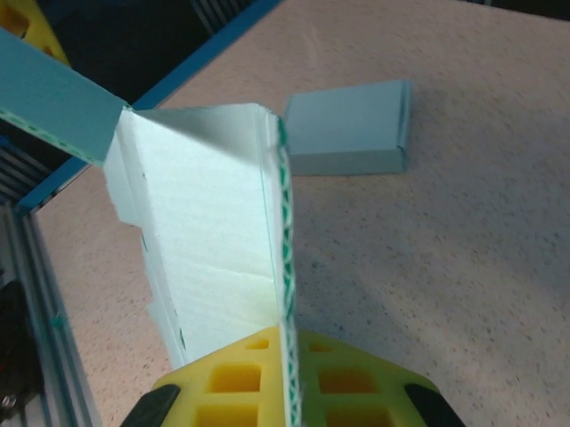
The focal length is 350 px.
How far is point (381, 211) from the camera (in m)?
0.376
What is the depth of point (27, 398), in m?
0.411
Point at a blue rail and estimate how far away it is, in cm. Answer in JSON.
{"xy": [205, 54], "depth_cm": 70.0}
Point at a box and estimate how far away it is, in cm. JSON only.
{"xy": [347, 129], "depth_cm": 39.5}
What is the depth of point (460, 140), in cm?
38.5
